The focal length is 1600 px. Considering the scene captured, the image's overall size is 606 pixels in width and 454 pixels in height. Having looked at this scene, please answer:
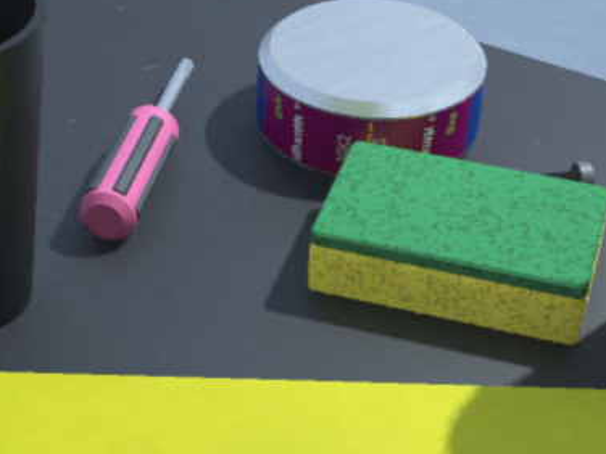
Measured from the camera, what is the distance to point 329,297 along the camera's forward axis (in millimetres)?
538

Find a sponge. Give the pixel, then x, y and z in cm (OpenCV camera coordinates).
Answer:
(460,240), at (5.1, 0.5, 52.4)

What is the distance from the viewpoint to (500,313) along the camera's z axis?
0.522m

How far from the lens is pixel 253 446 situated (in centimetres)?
45.6

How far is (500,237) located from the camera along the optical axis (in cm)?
52.6

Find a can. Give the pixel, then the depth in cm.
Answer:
(368,82), 58.3 cm
